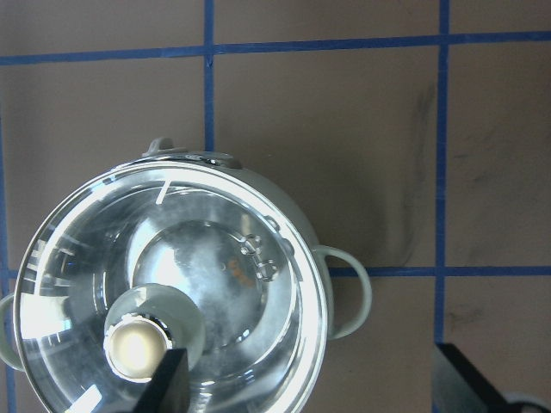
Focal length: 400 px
How deep is the lid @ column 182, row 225 relative to the fingertips, in the gripper's pointing direction? I need it in centimeters. A rough figure will do. Tell me briefly.
The lid: 18 centimeters.
What would it take, sideways and vertically, for the arm to point at the lid? I need it in centimeters. A rough figure will do. Tell me briefly.
The move is 9 centimeters left and 3 centimeters up.
